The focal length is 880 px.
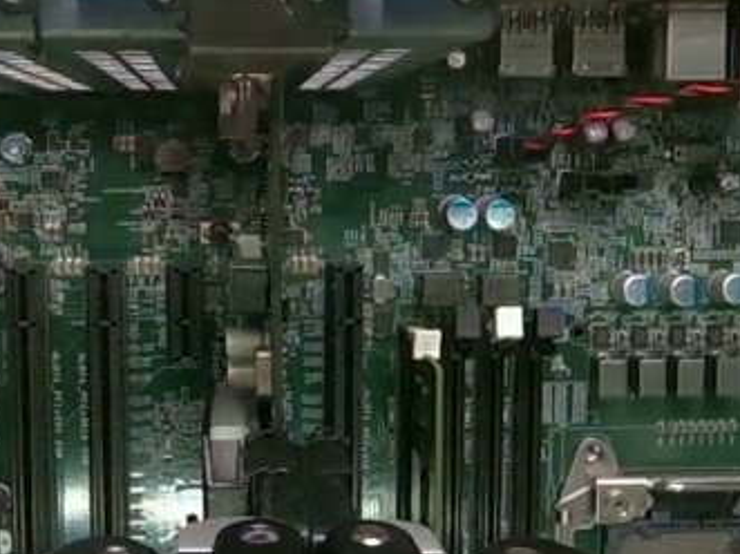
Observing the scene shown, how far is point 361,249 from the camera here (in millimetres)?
231

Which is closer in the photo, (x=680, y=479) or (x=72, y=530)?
(x=72, y=530)

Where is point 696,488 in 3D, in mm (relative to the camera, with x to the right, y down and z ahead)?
(84, 55, 248)

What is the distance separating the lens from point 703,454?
253 millimetres

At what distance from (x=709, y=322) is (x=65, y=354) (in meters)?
0.170

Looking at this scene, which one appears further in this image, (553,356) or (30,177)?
(553,356)

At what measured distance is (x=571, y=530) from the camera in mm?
249

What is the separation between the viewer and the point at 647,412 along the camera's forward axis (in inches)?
9.80

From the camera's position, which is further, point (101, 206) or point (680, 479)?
point (680, 479)

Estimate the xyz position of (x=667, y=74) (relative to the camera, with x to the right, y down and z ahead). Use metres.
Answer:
(0.068, -0.047, 0.210)

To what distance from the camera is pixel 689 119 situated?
240 mm

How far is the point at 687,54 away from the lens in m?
0.209

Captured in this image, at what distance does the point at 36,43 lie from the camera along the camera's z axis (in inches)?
4.58

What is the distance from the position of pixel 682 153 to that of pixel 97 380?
16.4 centimetres

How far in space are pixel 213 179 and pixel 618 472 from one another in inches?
5.22

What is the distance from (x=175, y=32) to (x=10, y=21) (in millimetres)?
22

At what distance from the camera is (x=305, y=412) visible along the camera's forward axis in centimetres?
23.4

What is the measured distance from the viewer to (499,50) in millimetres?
215

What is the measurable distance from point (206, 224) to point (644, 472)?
0.134 m

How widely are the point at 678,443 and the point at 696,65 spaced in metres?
0.102

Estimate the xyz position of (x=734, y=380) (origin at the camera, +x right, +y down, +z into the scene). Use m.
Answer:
(0.093, 0.026, 0.244)
